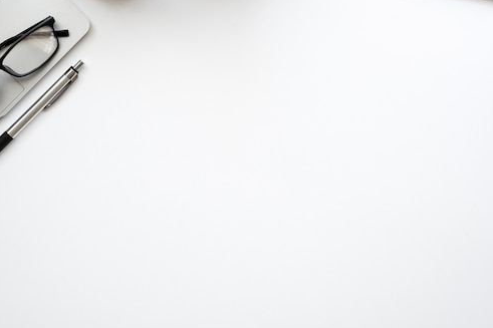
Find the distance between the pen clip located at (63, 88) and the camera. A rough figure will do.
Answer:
73 cm.
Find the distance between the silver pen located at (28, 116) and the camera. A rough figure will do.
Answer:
73 cm.
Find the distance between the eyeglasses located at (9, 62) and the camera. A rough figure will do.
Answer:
72 cm.
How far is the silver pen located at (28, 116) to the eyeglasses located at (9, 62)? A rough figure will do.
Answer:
5 cm.
